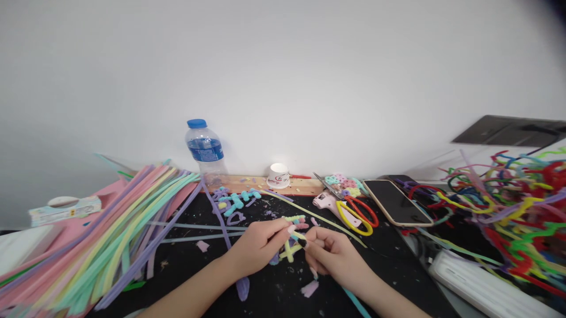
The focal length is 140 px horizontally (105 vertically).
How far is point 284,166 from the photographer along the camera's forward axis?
0.38m

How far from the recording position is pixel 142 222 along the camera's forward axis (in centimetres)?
25.0

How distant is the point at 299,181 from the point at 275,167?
4.47 inches

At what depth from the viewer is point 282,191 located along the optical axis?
38.6 centimetres

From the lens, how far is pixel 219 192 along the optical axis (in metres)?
0.35

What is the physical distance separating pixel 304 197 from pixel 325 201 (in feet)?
0.18

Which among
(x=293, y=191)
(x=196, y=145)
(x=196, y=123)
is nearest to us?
(x=196, y=123)

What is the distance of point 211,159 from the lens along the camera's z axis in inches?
12.03

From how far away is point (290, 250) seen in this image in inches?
8.37

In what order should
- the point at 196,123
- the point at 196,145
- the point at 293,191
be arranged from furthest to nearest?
the point at 293,191
the point at 196,145
the point at 196,123

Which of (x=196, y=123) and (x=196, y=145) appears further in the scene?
(x=196, y=145)

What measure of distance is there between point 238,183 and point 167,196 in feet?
0.52

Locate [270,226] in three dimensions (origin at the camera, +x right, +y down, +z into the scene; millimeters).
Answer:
(-19, 136, 214)

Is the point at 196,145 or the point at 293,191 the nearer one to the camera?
the point at 196,145

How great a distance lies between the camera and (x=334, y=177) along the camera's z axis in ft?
1.41

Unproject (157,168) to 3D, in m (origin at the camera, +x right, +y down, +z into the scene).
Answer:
(-0.319, 0.031, 0.354)

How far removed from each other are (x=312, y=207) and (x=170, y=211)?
0.32 m

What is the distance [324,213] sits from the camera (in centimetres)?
33.0

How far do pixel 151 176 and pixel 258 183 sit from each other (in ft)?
0.84

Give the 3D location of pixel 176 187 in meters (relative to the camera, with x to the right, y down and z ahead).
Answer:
(-0.253, 0.089, 0.332)

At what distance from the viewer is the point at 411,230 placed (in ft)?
0.97

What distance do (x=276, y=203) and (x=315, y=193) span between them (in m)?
0.12
